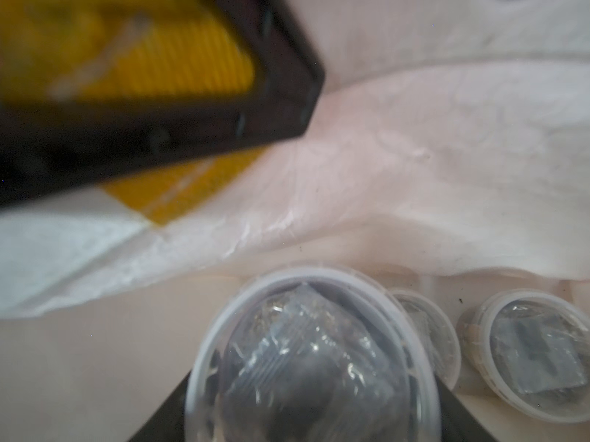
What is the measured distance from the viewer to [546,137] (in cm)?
6.6

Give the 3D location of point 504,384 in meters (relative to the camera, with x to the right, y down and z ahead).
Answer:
(0.134, 0.097, 0.152)

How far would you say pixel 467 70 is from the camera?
0.056 m

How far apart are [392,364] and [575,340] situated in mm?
169

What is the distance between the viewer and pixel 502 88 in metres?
0.058

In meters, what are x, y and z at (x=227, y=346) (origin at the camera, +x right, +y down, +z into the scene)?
(-0.021, 0.037, 0.079)

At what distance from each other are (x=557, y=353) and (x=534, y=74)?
0.600 feet

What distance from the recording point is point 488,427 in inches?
6.40

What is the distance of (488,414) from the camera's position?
16.7cm

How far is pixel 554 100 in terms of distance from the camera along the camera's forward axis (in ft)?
0.191

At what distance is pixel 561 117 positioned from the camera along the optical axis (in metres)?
0.061

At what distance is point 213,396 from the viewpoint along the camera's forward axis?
0.075 meters

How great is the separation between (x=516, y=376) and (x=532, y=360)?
14mm

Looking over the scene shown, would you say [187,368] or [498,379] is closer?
[498,379]

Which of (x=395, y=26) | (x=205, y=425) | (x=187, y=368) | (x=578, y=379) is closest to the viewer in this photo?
(x=395, y=26)

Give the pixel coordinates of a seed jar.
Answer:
(309, 356)

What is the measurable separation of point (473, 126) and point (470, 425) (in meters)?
0.073

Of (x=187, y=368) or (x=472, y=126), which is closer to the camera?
(x=472, y=126)
